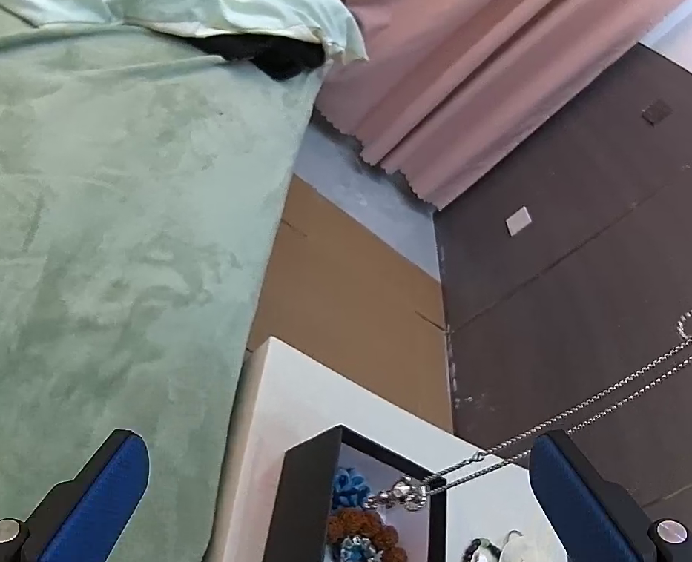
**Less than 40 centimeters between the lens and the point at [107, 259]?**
Yep.

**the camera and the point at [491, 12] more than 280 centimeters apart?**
Nope.

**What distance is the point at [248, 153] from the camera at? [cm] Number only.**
48.8

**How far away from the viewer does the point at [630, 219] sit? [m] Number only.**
1.059

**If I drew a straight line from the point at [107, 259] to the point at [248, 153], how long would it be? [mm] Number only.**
246

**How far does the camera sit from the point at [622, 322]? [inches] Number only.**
36.9

